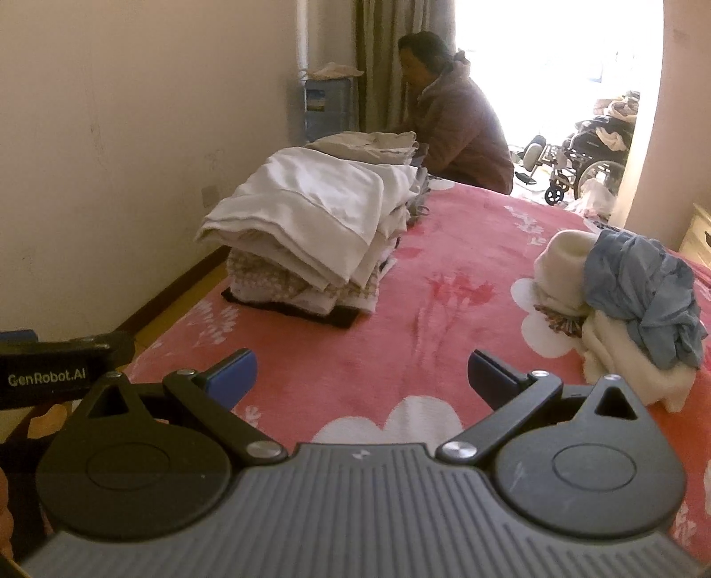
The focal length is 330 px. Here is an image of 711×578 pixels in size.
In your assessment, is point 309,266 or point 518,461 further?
point 309,266

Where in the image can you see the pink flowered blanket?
[445,311]

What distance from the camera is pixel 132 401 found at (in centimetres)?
6.9

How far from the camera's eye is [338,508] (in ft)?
0.151

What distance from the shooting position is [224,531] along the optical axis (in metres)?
0.039

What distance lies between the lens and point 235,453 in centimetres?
6.0

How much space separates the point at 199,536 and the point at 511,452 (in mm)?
59

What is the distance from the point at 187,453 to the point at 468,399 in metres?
0.367

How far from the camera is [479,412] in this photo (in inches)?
14.04

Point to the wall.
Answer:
[133, 134]

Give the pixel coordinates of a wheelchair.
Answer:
(587, 165)

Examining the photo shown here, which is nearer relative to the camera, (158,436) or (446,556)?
(446,556)

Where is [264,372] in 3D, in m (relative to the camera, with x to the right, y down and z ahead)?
(-0.124, 0.090, 0.397)

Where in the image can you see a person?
(458, 129)

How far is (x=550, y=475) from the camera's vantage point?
4.9cm

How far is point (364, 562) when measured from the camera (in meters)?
0.036

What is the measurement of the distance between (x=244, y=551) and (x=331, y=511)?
0.016 meters

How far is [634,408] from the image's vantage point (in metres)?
0.065

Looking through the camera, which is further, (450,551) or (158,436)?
(158,436)

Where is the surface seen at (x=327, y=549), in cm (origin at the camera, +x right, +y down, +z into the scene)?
(-0.5, 3.6, 3.8)

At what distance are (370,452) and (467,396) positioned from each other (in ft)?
1.147
